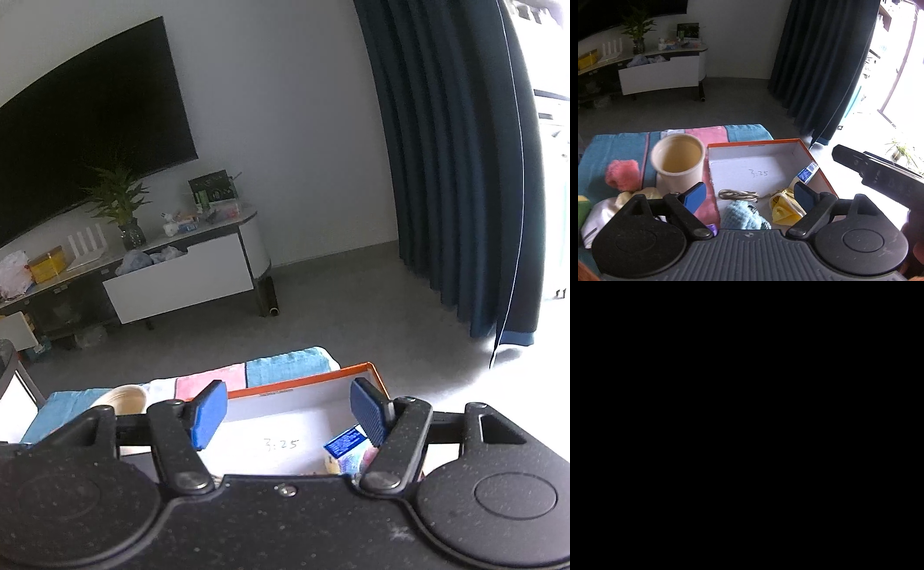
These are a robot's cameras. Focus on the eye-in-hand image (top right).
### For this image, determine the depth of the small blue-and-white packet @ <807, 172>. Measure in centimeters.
31.2 cm.

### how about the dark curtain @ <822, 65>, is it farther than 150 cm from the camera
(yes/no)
No.

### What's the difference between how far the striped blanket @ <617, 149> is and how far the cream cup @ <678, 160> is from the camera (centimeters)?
4.9 cm.

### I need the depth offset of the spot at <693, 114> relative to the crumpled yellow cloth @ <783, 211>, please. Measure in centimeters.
87.4 cm.

